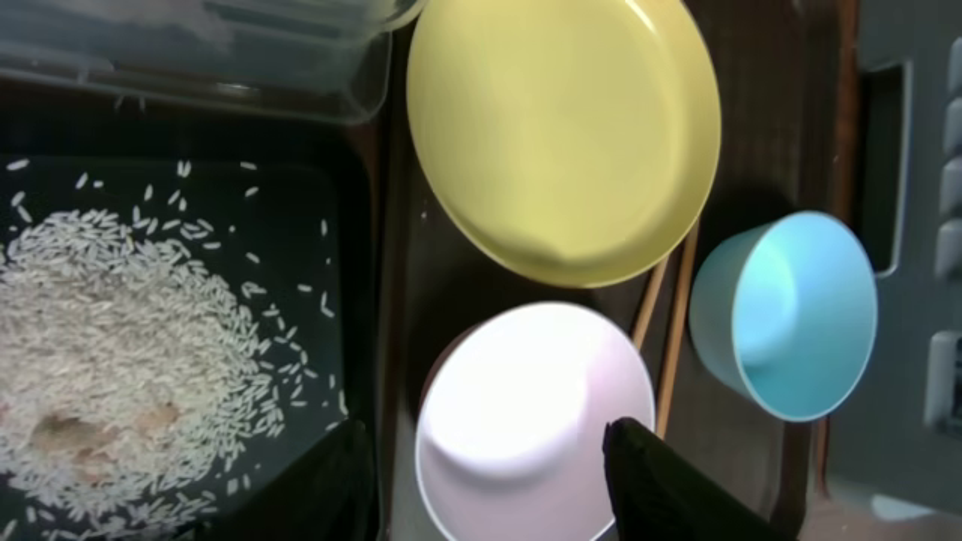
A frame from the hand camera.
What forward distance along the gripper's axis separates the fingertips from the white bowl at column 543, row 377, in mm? 143
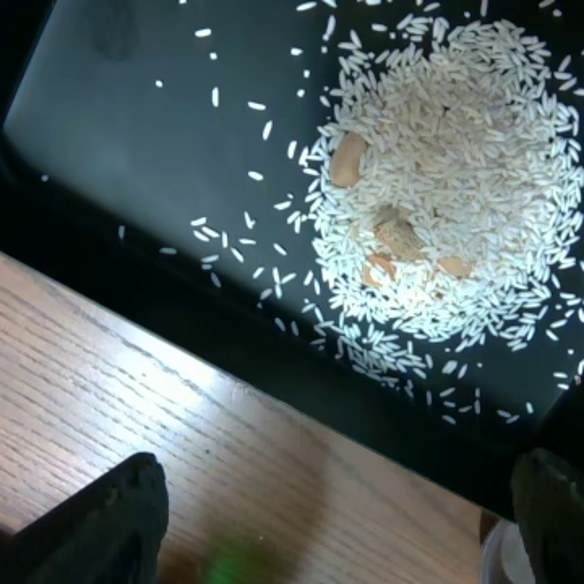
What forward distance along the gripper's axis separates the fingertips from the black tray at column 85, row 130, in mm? 130
